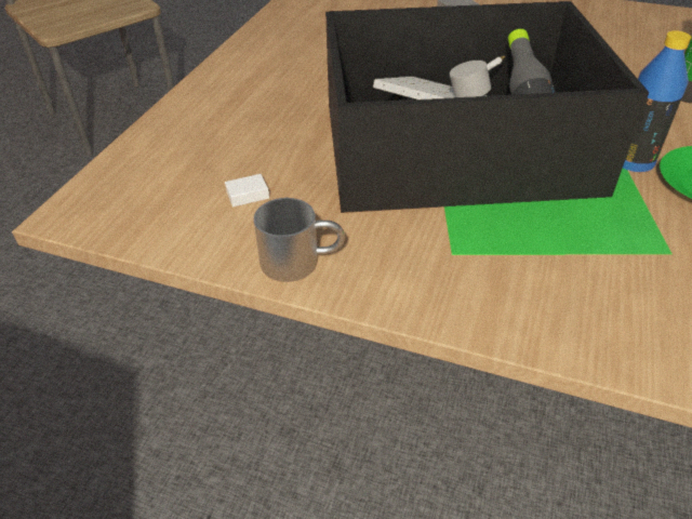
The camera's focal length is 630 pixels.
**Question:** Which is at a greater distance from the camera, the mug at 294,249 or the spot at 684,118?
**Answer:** the spot at 684,118

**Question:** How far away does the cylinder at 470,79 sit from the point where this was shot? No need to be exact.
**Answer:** about 87 cm

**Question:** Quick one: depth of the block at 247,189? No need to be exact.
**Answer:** about 92 cm

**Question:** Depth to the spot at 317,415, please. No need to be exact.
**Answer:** about 156 cm

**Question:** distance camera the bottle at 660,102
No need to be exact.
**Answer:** about 89 cm

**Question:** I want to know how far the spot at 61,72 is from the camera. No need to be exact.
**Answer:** about 216 cm

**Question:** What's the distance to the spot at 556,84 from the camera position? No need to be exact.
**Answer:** about 108 cm

